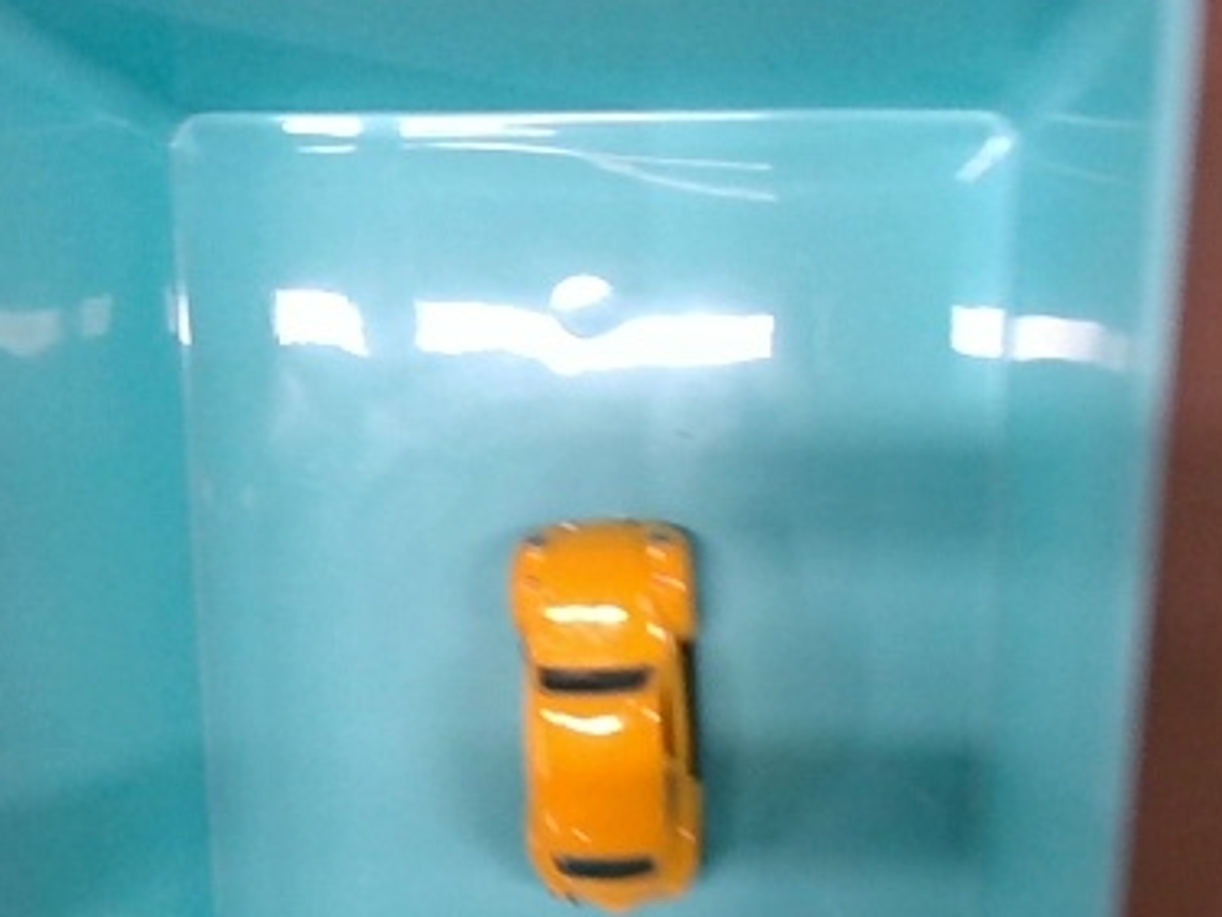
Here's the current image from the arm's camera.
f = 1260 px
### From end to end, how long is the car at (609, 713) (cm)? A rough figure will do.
Roughly 10 cm.

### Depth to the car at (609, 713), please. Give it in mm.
Roughly 314 mm.

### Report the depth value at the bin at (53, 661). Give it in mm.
Roughly 296 mm.

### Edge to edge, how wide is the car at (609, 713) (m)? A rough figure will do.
Roughly 0.04 m.

